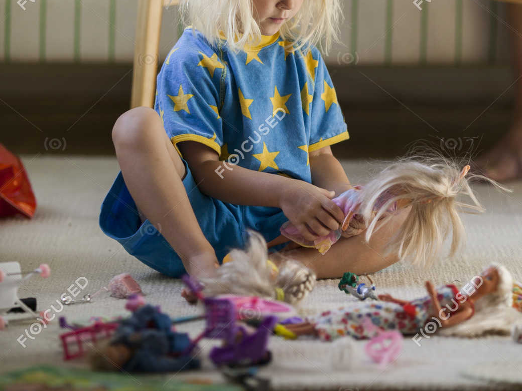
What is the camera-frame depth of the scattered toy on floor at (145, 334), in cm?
207.6
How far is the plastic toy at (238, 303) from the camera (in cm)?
216.5
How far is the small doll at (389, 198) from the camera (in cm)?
227.8
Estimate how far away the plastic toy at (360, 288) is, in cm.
228.8
